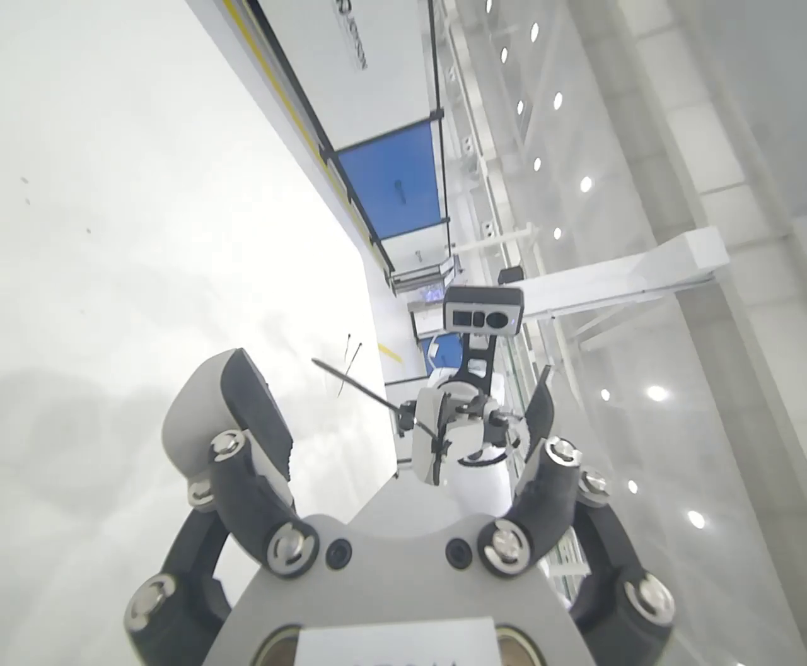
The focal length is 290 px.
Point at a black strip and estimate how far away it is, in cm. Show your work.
Position in the image: (438, 114)
Endpoints: (340, 154), (443, 112)
Size in pixels = √((443 - 340)² + (154 - 112)²) = 111 px
Real size ≈ 85.0 cm
Depth = focal length · real size / size in pixels = 290 · 85.0 / 111 = 222.1 cm
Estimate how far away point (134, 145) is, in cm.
20.1
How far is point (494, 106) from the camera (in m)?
4.530
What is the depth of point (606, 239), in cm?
337.3
